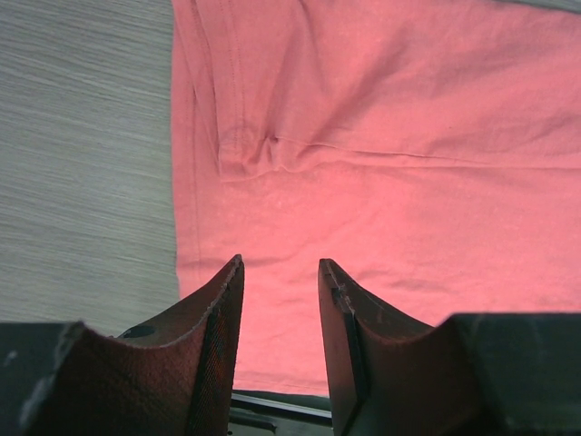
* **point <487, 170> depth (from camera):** 289 mm.
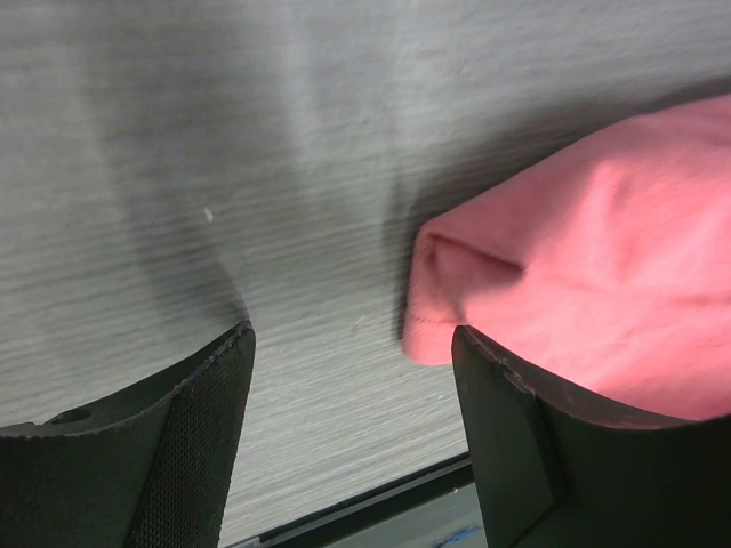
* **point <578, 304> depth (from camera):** 149 mm.
